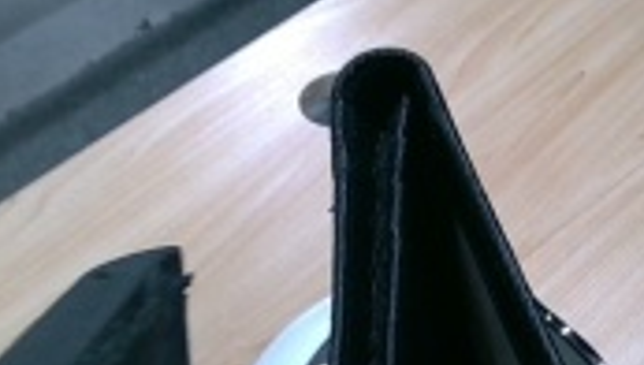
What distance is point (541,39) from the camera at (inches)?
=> 20.1 in
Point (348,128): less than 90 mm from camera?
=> nope
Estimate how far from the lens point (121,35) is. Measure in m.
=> 1.516 m
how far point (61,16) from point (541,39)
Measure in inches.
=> 49.0 in
